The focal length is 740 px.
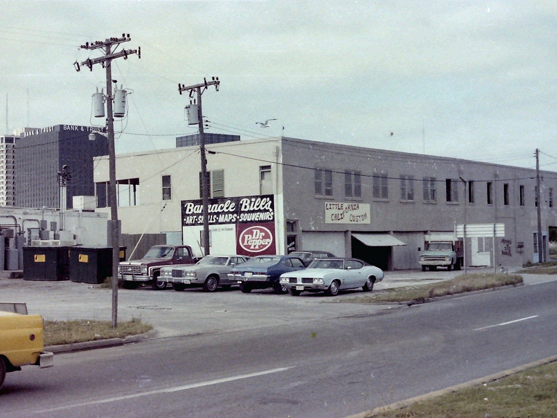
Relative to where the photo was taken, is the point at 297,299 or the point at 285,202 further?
the point at 285,202

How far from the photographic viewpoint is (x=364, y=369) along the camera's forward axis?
1149cm

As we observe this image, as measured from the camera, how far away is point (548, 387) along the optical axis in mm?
8816

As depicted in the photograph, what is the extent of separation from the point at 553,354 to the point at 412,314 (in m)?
8.28

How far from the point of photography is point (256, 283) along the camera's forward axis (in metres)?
29.5

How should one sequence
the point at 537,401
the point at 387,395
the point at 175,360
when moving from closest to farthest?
the point at 537,401 < the point at 387,395 < the point at 175,360

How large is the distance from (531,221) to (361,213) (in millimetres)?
25778

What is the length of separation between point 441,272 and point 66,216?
25255 mm

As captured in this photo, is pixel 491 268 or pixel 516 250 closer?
pixel 491 268

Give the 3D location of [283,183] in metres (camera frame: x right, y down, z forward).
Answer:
(0.28, -1.46, 41.79)

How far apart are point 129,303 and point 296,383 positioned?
16.2 metres

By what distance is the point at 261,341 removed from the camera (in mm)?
15294

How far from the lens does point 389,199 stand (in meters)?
49.9

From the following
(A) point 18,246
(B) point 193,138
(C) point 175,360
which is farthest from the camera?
(B) point 193,138

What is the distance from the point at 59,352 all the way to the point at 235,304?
1132cm

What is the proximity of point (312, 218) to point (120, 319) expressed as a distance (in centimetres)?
2469

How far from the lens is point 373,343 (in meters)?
14.6

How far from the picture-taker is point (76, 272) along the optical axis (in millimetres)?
37900

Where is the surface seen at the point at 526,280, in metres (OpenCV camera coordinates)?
(11.98, 3.45, 35.69)

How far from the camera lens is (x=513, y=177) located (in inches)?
2543

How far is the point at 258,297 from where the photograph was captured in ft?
92.3

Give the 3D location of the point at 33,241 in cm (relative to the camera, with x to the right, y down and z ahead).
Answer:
(-1416, 188, 4245)

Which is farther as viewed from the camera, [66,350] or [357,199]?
[357,199]
